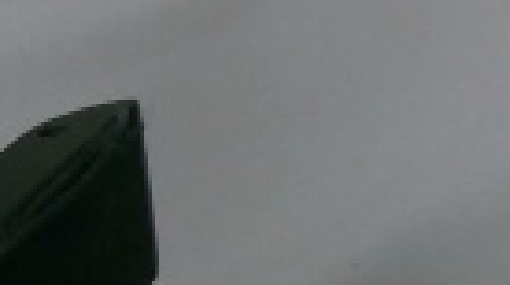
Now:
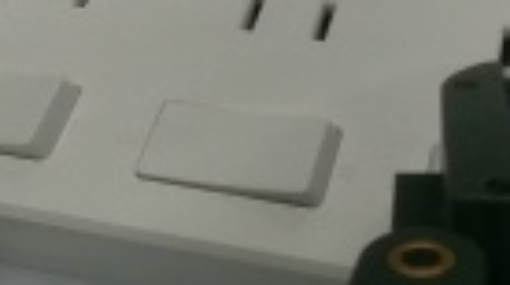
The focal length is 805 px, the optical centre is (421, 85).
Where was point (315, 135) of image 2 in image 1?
out of view
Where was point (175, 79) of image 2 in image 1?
out of view
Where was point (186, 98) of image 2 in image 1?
out of view
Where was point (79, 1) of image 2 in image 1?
out of view
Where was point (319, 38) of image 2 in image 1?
out of view
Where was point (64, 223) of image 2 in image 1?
out of view
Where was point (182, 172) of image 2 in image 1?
out of view
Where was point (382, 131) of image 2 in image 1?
out of view
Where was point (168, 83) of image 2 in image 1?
out of view
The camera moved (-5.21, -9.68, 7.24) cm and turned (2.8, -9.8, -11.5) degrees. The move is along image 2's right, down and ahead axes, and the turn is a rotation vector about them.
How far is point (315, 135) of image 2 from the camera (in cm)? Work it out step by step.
Same point in image 1: out of view, so can't triangulate
Depth ≈ 12.2 cm
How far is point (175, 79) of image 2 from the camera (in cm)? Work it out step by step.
Same point in image 1: out of view, so can't triangulate
Depth ≈ 13.2 cm
